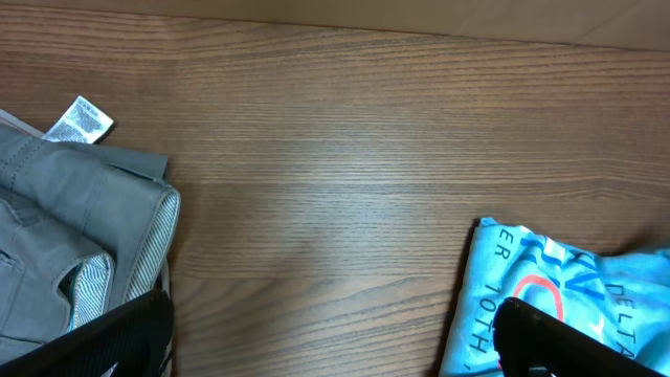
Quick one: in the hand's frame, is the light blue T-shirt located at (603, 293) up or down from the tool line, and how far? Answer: 6.1 inches down.
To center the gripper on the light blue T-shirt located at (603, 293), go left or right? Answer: Right.
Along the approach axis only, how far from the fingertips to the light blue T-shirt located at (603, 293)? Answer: 6.7 inches.
